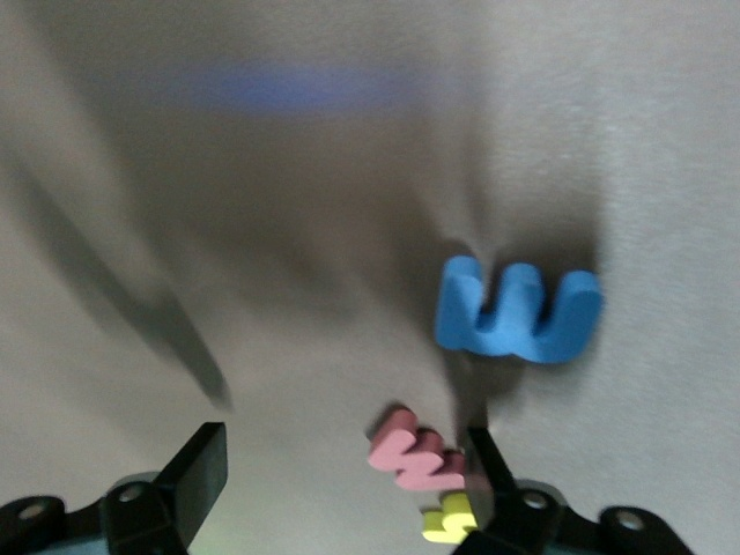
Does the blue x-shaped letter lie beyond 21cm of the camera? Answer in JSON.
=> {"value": null}
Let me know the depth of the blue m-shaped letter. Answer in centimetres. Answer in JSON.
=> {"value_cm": 10.6}
